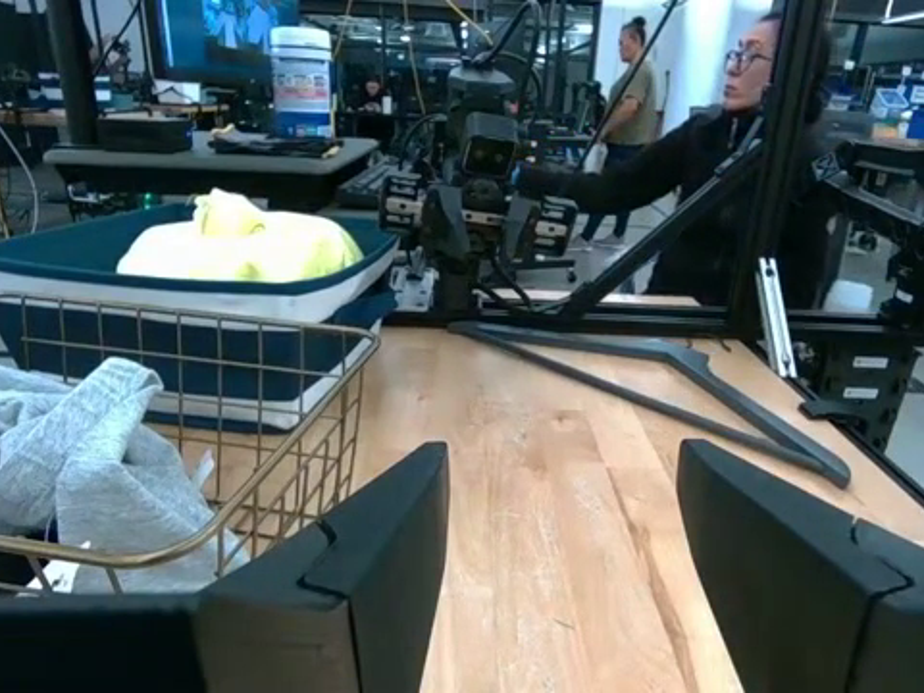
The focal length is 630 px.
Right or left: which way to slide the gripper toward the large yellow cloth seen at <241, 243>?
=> left
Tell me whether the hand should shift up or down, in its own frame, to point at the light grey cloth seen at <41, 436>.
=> down
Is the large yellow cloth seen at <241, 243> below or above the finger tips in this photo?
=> above
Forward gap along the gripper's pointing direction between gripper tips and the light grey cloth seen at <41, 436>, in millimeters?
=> 148
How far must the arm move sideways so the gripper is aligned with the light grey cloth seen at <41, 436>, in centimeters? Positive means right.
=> -22
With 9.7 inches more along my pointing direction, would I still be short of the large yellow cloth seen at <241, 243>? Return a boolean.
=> true
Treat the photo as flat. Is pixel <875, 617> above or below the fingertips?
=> below
